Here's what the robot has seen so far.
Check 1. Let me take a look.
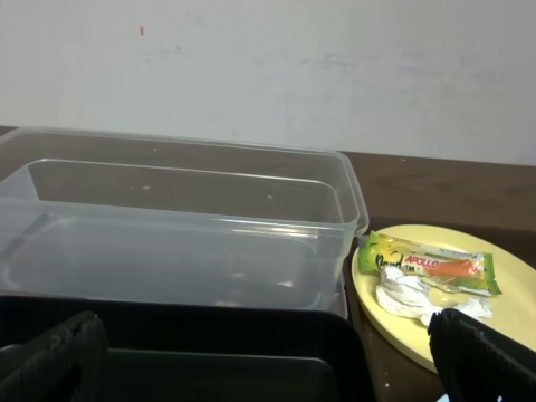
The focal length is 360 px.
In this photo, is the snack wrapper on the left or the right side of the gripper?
Right.

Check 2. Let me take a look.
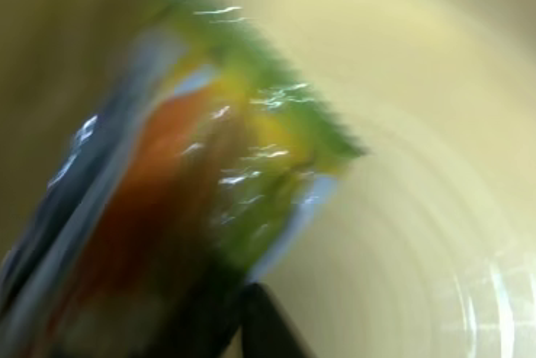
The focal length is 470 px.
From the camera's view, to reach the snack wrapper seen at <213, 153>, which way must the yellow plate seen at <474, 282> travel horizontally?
Left.

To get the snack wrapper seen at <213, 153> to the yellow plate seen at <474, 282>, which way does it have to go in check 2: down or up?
Down.

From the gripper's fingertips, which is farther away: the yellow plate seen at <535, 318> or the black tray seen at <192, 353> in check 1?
The yellow plate.

